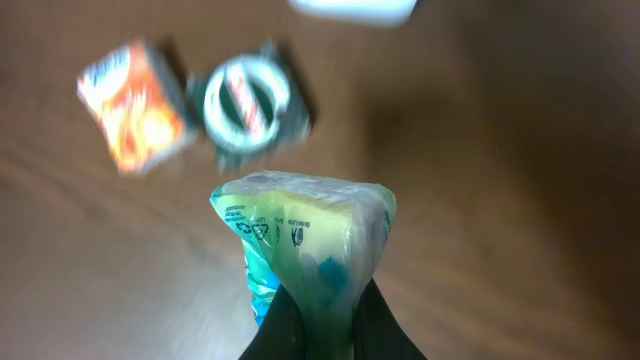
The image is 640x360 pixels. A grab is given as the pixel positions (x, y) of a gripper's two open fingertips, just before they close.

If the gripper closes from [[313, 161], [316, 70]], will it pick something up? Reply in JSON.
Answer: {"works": false, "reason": "slips"}

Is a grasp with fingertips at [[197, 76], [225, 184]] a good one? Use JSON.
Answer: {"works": true}

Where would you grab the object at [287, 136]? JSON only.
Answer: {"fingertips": [[200, 163], [201, 73]]}

